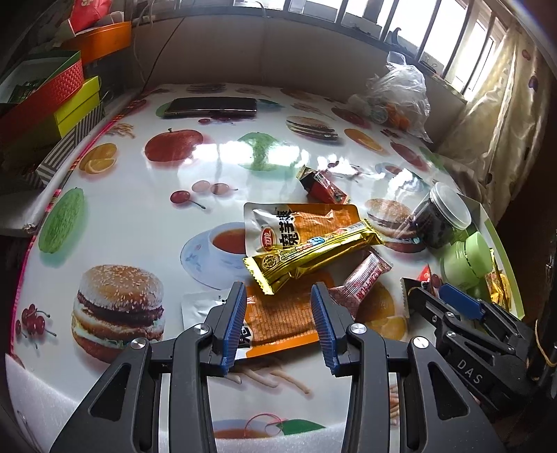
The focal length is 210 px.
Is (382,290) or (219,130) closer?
(382,290)

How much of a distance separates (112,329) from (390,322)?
0.232 m

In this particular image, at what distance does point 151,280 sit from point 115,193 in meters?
0.119

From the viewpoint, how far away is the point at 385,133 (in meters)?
0.411

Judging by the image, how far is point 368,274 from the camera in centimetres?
16.1

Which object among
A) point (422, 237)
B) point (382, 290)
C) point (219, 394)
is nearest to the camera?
point (219, 394)

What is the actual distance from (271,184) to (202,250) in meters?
0.105

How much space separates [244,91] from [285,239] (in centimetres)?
39.4

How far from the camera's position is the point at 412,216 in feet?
0.813

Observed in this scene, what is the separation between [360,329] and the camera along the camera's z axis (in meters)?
0.076

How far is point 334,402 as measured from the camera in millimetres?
118

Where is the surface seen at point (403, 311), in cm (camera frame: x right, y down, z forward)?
(12.1, 7.3, 16.9)

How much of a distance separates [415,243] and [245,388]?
0.238 metres

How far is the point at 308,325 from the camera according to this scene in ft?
0.475

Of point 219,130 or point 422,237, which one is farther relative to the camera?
point 219,130

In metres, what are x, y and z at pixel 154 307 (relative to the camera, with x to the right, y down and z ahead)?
(-0.091, 0.054, 0.135)

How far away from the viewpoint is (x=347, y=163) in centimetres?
28.5

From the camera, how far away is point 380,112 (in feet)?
1.383

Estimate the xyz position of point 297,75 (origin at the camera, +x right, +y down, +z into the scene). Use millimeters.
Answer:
(54, -413, 444)

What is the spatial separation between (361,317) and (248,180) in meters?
0.177

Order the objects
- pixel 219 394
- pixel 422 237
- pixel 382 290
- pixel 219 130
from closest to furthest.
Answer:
pixel 219 394
pixel 382 290
pixel 422 237
pixel 219 130

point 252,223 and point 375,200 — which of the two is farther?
point 375,200

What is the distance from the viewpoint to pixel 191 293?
0.483ft
